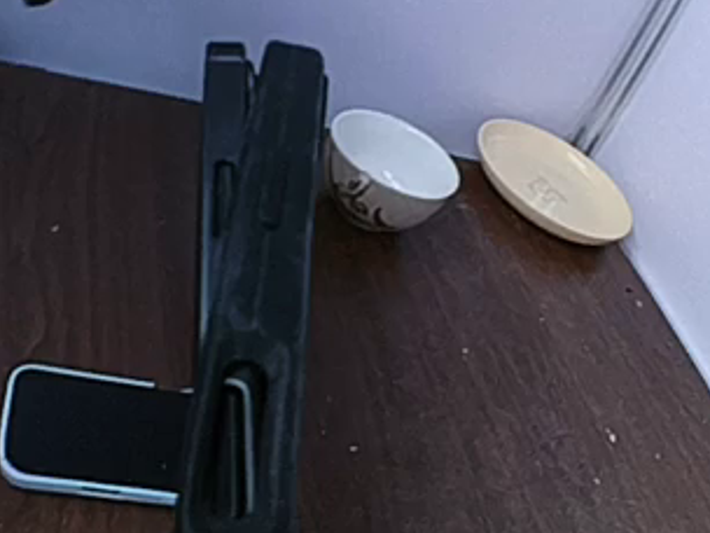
Distance of the spot at (78,510) relative to the spot at (248,104), in inches?
Answer: 12.4
Determine whether the spot at (78,510) or the spot at (136,50) is closer to the camera.
Answer: spot at (78,510)
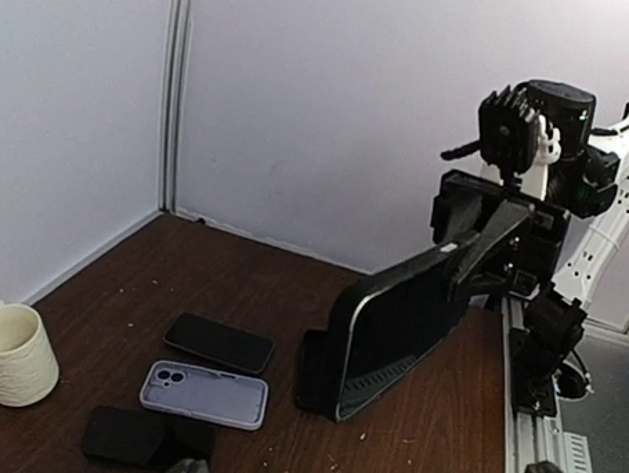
Distance of the spot at (266,421) relative to the spot at (173,82), in inches?
Answer: 26.4
Determine whether the spot at (626,143) or the spot at (527,231) is closer to the camera.
Answer: spot at (527,231)
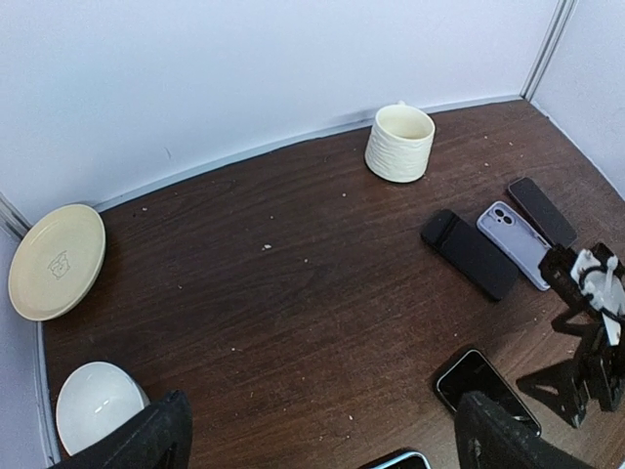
Distance of the spot at (495,102) relative to the spot at (365,182), in inches?
Answer: 18.6
Determine whether the spot at (140,261) or the spot at (495,102) is closer to the camera.
Answer: spot at (140,261)
